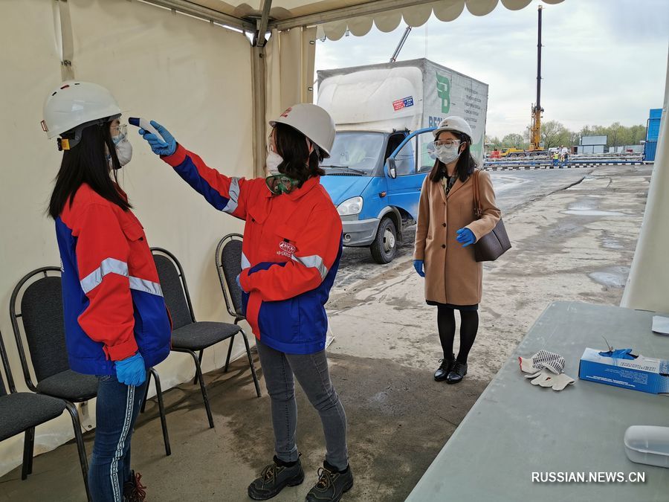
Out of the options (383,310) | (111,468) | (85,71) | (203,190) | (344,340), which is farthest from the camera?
(383,310)

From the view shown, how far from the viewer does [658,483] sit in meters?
1.04

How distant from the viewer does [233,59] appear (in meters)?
3.49

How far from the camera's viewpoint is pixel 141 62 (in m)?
2.86

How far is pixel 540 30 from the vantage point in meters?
29.6

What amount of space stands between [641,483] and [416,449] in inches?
64.5

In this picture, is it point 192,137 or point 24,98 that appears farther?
point 192,137

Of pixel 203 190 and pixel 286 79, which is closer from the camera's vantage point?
pixel 203 190

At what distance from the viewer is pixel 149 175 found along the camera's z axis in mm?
3006

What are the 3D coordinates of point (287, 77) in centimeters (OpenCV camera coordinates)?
(-34, -126, 355)

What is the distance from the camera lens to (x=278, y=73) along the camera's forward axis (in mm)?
3607

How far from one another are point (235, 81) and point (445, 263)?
1.98 metres

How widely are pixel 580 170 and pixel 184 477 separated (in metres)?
30.3

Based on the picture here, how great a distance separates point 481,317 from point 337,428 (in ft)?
10.3

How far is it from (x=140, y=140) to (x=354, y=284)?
12.4ft

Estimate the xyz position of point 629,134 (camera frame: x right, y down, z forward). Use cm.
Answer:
(2980, -1170, 4912)

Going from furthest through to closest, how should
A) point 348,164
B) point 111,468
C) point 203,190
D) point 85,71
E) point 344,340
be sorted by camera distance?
point 348,164
point 344,340
point 85,71
point 203,190
point 111,468

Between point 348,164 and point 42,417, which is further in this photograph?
point 348,164

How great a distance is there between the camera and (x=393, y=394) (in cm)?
322

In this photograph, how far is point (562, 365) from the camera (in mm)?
1593

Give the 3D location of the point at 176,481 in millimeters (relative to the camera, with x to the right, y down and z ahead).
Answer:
(-752, 1098, 2320)

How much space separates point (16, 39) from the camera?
227cm

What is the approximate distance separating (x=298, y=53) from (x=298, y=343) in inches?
94.9
